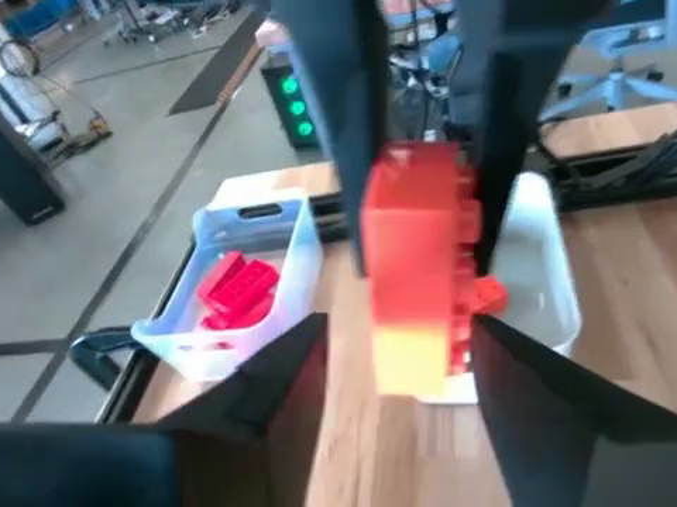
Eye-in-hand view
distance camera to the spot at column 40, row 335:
2.05 m
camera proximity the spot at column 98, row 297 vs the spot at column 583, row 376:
the spot at column 583, row 376
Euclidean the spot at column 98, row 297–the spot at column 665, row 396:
2.25 m
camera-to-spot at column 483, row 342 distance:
0.09 m
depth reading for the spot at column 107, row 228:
2.57 m
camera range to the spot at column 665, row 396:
0.31 m
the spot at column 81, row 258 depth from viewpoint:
2.43 m
